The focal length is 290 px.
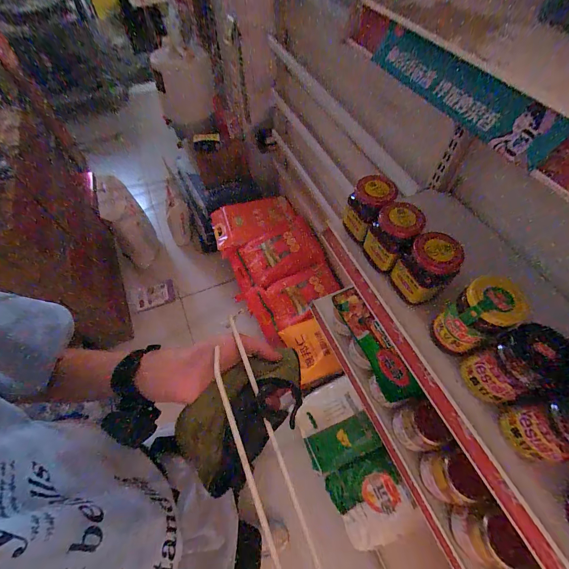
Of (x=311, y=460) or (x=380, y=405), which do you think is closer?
(x=380, y=405)

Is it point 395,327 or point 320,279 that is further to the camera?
point 320,279

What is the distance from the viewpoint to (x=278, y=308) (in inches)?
56.81

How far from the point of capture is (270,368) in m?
0.319

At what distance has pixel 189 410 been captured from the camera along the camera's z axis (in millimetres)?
323

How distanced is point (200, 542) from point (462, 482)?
1.574 feet

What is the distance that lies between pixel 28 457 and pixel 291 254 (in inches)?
48.66

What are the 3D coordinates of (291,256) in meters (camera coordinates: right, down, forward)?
(0.032, -0.136, 1.421)

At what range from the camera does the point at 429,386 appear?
1.452 ft

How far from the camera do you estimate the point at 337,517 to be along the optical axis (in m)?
0.967

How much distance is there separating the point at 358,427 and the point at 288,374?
2.798ft

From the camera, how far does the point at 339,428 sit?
40.95 inches

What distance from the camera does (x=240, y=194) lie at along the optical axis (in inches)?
58.12

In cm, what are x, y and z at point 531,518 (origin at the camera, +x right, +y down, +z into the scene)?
(29.9, 28.3, 35.3)

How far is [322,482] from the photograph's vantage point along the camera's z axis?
1.005 meters

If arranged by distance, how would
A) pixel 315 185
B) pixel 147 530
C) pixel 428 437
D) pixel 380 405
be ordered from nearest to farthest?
pixel 147 530 < pixel 428 437 < pixel 380 405 < pixel 315 185

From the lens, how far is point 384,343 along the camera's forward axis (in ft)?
2.089

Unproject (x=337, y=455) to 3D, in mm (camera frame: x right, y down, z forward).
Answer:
(187, 598, 1021)

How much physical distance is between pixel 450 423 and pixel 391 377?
0.178 meters

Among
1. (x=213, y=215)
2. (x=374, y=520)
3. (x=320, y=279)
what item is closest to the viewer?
(x=374, y=520)

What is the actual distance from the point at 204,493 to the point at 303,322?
95.4 cm

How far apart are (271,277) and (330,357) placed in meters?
0.516

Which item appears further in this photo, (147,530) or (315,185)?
(315,185)
